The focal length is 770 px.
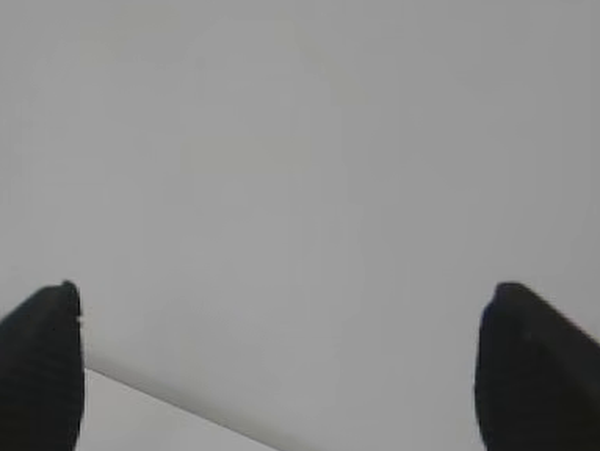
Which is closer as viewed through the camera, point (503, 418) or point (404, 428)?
point (503, 418)

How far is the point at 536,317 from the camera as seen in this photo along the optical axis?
10.6 centimetres

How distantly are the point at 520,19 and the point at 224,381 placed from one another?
0.393m

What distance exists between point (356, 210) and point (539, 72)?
0.159m

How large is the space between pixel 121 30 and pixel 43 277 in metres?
0.269

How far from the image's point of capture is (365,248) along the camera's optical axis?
555 millimetres

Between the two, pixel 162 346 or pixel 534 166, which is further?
pixel 162 346

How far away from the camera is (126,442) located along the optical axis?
0.650 m

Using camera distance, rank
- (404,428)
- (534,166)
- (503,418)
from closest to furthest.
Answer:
(503,418)
(534,166)
(404,428)

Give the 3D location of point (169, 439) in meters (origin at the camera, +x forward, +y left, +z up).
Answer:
(0.657, 0.108, -0.176)

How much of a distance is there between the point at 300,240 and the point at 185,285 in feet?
0.408

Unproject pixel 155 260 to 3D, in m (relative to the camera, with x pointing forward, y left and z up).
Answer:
(0.647, 0.121, -0.029)

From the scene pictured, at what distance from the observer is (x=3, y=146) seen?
2.184 ft

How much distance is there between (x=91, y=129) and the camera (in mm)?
615

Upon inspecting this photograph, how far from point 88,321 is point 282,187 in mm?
266

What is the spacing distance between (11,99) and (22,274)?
177 millimetres

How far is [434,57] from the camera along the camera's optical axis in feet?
1.554

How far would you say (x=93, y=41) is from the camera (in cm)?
57.7

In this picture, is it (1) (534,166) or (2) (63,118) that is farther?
(2) (63,118)

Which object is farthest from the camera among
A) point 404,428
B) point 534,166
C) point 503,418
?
point 404,428

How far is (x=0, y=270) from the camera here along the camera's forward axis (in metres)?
0.739

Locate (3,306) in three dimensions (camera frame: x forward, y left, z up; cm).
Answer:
(76.0, 28.9, -7.8)

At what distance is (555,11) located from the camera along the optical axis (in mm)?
435
